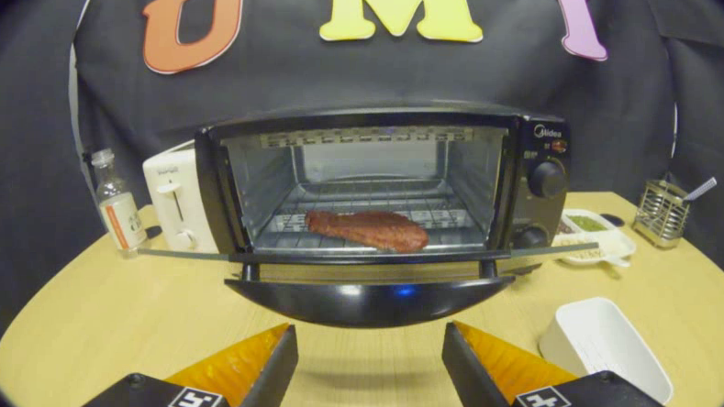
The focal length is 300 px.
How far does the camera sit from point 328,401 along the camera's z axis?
173mm

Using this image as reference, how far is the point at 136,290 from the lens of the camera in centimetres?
29.5

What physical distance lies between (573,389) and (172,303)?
0.375m

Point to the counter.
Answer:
[89,321]

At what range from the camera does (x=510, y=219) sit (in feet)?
0.838

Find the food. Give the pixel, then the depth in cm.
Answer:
[366,229], 30.4 cm

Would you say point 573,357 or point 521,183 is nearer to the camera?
point 573,357

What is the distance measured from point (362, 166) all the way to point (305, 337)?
334mm

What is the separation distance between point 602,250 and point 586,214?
5.27 inches

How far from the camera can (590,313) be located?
184mm

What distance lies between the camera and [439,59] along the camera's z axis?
0.532 m

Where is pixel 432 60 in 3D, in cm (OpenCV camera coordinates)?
(14.3, -34.4, 53.3)

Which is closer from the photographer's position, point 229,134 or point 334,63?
point 229,134

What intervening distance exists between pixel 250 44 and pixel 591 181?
93.6 cm

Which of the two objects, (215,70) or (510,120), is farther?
(215,70)

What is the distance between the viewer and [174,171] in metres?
0.319

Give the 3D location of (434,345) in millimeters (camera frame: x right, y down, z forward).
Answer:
(62, 141, 224)

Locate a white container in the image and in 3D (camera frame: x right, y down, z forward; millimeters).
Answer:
(604, 342), at (217, 141, 165)

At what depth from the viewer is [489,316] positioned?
25.0 cm

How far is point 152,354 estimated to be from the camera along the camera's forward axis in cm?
19.7

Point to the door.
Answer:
[370,300]

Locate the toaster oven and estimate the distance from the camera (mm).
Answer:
(384, 182), 490 mm
